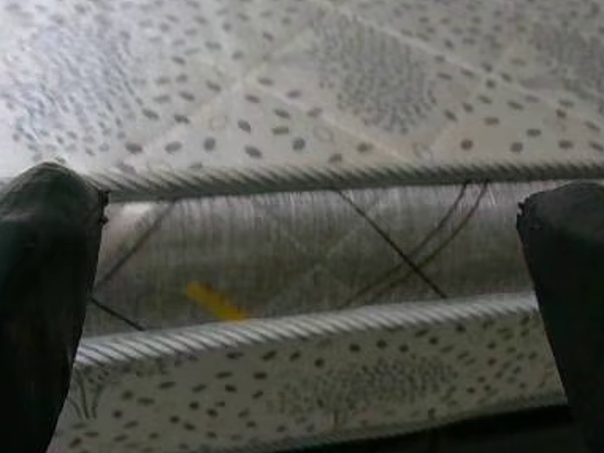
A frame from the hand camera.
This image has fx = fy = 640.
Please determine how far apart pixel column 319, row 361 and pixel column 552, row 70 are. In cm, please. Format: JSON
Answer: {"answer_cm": 21.5}
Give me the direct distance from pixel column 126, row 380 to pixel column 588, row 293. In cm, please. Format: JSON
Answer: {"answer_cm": 24.1}
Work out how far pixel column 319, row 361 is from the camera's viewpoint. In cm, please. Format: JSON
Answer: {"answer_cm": 31.7}
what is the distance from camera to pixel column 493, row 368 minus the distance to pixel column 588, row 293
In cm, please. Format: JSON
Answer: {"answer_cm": 28.4}
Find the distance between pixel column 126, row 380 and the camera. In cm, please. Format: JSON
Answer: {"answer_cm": 28.8}
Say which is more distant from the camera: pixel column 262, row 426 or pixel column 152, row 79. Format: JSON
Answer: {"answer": "pixel column 262, row 426"}
